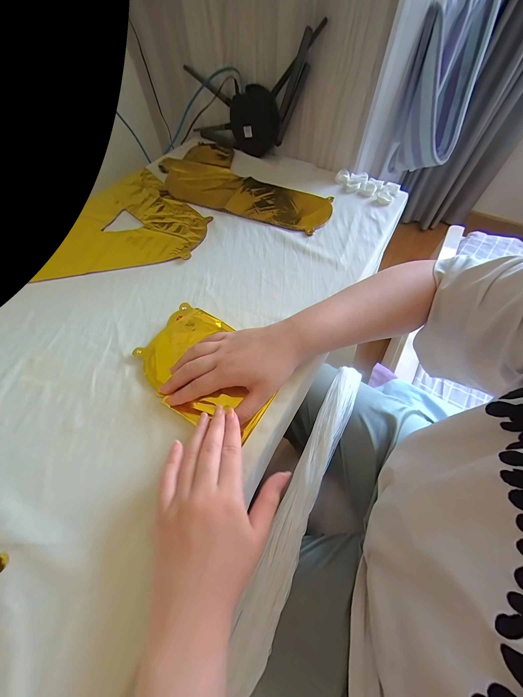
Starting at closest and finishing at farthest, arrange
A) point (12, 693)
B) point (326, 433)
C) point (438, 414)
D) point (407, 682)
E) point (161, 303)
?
point (12, 693)
point (407, 682)
point (161, 303)
point (326, 433)
point (438, 414)

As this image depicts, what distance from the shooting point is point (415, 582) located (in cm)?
25.6

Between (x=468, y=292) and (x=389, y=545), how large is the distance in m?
0.321

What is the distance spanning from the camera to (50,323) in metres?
0.352

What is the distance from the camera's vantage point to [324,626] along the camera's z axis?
1.267 feet

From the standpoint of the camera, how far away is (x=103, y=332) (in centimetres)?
34.3

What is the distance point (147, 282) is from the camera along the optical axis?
384 mm

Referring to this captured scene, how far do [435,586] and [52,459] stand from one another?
1.333 feet

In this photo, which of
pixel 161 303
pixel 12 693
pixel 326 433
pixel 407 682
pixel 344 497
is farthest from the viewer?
pixel 344 497

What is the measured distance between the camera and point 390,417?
442 mm

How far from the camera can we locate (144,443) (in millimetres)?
270

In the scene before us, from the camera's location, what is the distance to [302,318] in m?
0.292

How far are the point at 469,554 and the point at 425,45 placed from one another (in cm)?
88.6

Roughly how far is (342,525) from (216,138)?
36.33 inches

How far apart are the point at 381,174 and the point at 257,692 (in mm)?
1224

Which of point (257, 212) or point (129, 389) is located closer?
point (129, 389)

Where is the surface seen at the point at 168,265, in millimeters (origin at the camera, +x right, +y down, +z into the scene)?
(-153, -137, 404)

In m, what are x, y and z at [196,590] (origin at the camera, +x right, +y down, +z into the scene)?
(-0.046, 0.173, 0.175)

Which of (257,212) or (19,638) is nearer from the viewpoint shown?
(19,638)

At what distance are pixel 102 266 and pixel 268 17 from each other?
0.514 metres

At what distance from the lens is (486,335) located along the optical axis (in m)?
0.266

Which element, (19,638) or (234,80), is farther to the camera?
(234,80)

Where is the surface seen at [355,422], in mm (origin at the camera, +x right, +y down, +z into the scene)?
(174, 138, 455)
